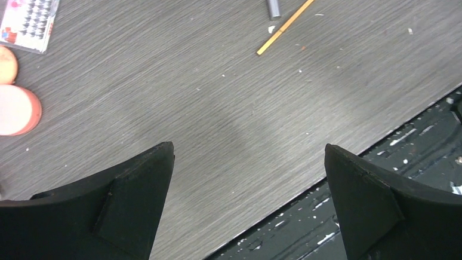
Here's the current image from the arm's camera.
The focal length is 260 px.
### Based on the image, should the gripper go left or right to retreat from the white lash palette near [33, 8]?
(a) right
(b) left
a

### Would a person carrying the thin orange pencil near [296, 14] over to the white lash palette near [33, 8] have to move it toward the right or the left side of the photo?
(a) right
(b) left
b

